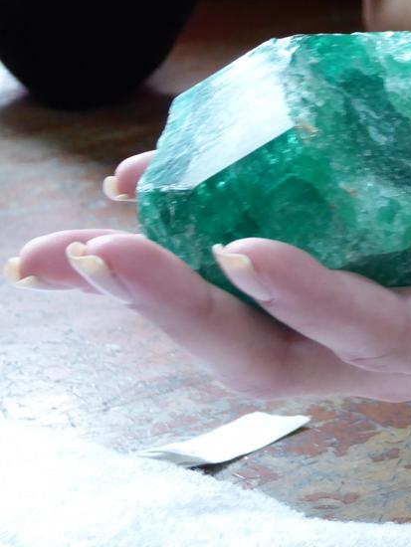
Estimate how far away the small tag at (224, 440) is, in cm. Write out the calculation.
Endpoints: (140, 453), (309, 417)
Real span ≈ 4.2 cm
Span in the image = sqrt((309 - 140)^2 + (453 - 417)^2) = 173 px
Focal length ≈ 2330 px
Distance = focal length * real span / span in the image = 2330 * 4.2 / 173 = 56.6 cm
